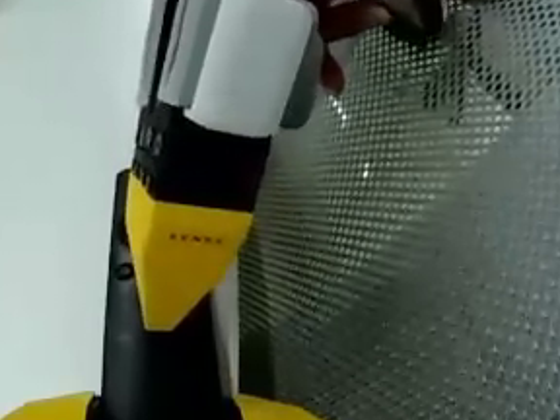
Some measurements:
### Estimate how far from the lens the spot at pixel 308,247 is. Answer in inches. Write numbers in words.
seven inches

### depth of the spot at pixel 12,308
Answer in inches. Write numbers in words.
five inches

### Say the depth of the spot at pixel 191,277. Answer in inches. Write numbers in words.
four inches

### Distance of the spot at pixel 78,411 relative to the spot at pixel 12,308, in inches? Write numbers in words.
three inches

